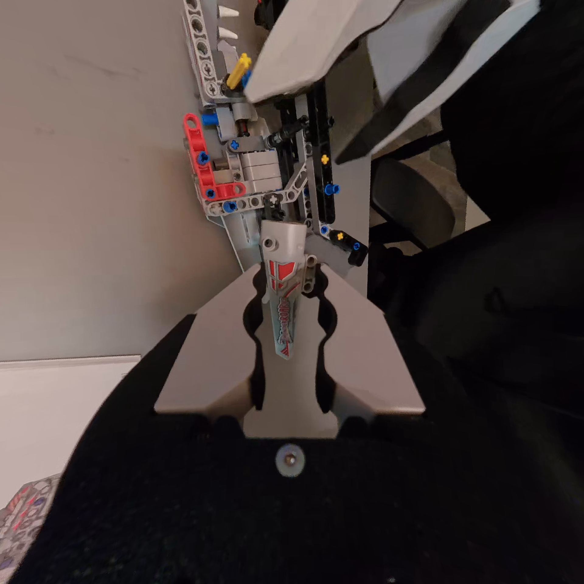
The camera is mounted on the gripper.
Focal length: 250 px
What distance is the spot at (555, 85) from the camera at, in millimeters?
Close to 208 millimeters.

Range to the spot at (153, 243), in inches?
The spot at (153, 243) sits about 5.7 inches away.

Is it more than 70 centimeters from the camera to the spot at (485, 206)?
No

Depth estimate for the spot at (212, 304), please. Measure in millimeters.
Around 100 millimeters.

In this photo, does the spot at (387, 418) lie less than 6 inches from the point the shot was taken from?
Yes

